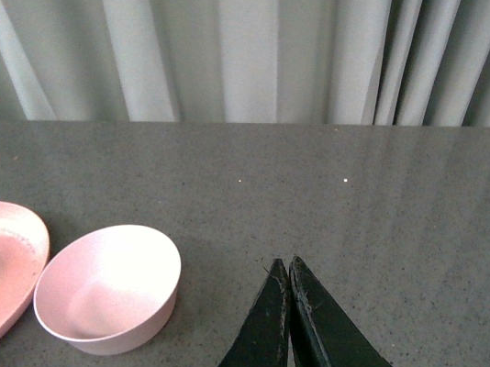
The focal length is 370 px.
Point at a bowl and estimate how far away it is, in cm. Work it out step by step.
Location: (105, 292)
Opposite edges: (77, 348), (143, 226)
Apparent size = sqrt((143 - 77)**2 + (348 - 226)**2) = 139 px
Actual size ~ 12.2 cm
Depth = focal length * actual size / apparent size = 370 * 12.2 / 139 = 32.5 cm
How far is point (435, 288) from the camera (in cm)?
35.2
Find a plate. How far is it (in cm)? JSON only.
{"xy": [5, 236], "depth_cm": 40.2}
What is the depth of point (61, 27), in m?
0.56
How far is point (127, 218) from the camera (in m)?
0.44
